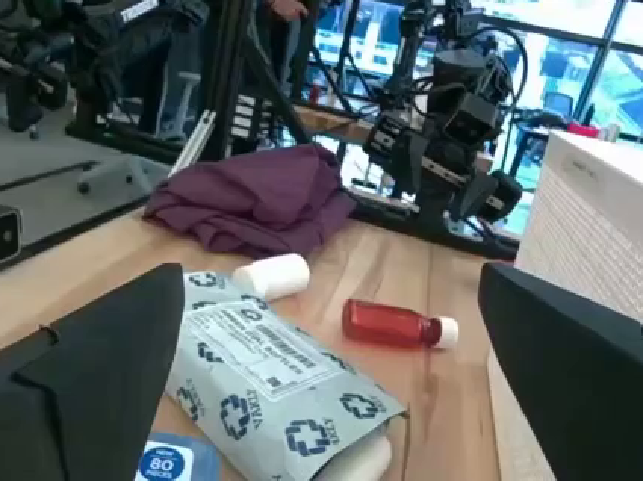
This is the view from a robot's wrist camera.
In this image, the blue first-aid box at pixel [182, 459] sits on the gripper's left.
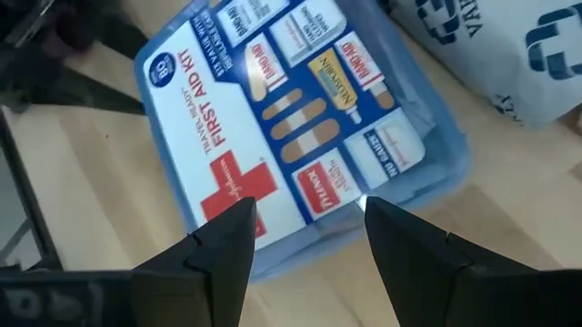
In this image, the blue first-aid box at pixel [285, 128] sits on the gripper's left.
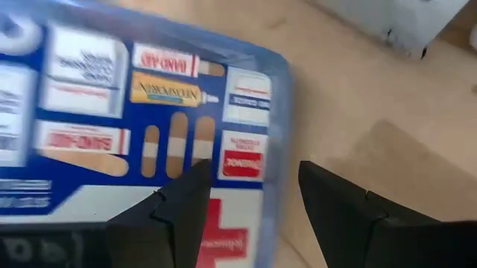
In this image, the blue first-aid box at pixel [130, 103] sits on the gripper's left.
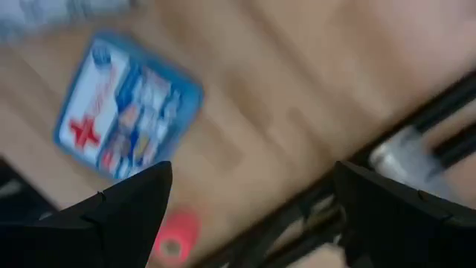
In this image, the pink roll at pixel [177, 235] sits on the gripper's left.
